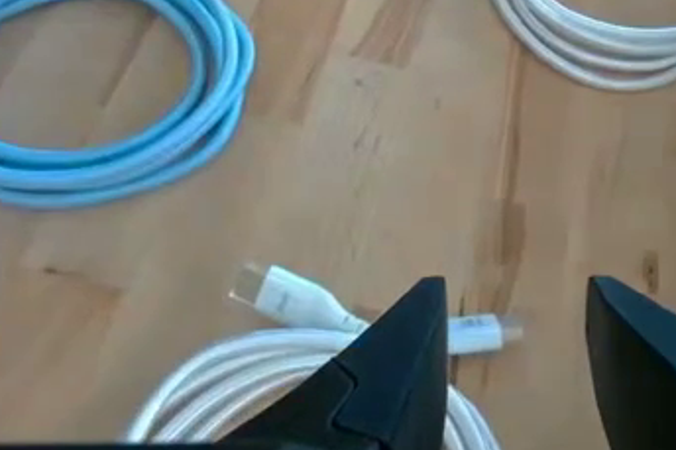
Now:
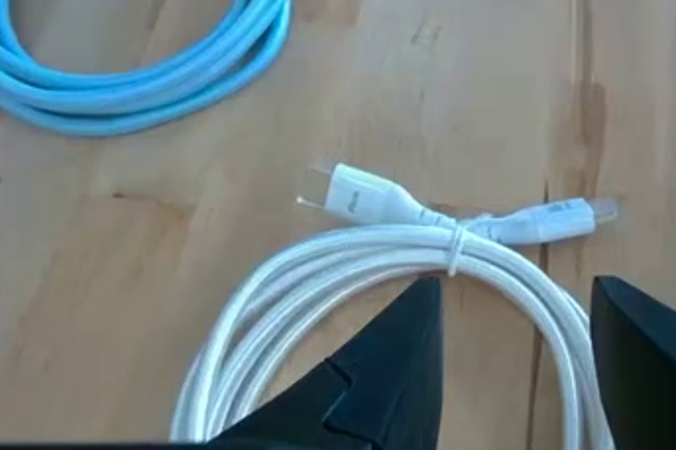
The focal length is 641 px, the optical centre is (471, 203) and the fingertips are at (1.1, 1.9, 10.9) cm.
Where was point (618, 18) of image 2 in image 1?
[544, 143]
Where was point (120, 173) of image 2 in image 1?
[54, 249]
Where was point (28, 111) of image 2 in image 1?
out of view
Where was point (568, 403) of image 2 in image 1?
out of view
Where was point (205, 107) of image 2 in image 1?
[146, 191]
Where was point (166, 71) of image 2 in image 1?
[113, 155]
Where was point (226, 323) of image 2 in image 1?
[151, 409]
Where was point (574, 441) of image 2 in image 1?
out of view
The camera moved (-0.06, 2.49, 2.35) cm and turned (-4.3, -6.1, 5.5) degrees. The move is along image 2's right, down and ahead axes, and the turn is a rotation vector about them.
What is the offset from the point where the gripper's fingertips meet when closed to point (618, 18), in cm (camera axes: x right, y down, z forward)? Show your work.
In image 1: (544, 143)
Lens distortion: small
With the camera's turn undone = (544, 143) rotated by (4.3, 6.1, -5.5) degrees = (607, 82)
Disparity in y = 82 − 18 = 64 px
Pixels from centre = 82 − 203 = -121 px
Depth = (focal length × move down − pixels from centre × move ahead) ÷ disparity = (641 × 2.49 − (-121) × 2.35) ÷ 64 = (1596.09 − (-284.35)) ÷ 64 = 1880.44 ÷ 64 = 29.4 cm
Right of the camera = (x − centre x) × depth ÷ focal length = (618 − 471) × 29.4 ÷ 641 = 6.7 cm
Down from the camera = (y − centre y) × depth ÷ focal length = (18 − 203) × 29.4 ÷ 641 = -8.5 cm
From the fingertips = (right, down, depth) − fingertips = (6.7, -8.5, 29.4) − (1.1, 1.9, 10.9) = (5.6, -10.4, 18.5) cm
Between the fingers? no
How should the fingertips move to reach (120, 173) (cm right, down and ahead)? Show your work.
In image 1: (54, 249)
Lens distortion: small
With the camera's turn undone = (54, 249) rotated by (4.3, 6.1, -5.5) degrees = (150, 234)
Disparity in y = 234 − 173 = 61 px
Pixels from centre = 234 − 203 = 31 px
Depth = (focal length × move down − pixels from centre × move ahead) ÷ disparity = (641 × 2.49 − 31 × 2.35) ÷ 61 = (1596.09 − 72.85) ÷ 61 = 1523.24 ÷ 61 = 25.0 cm
Right of the camera = (x − centre x) × depth ÷ focal length = (120 − 471) × 25.0 ÷ 641 = -13.7 cm
Down from the camera = (y − centre y) × depth ÷ focal length = (173 − 203) × 25.0 ÷ 641 = -1.2 cm
From the fingertips = (right, down, depth) − fingertips = (-13.7, -1.2, 25.0) − (1.1, 1.9, 10.9) = (-14.8, -3.1, 14.1) cm
Between the fingers? no
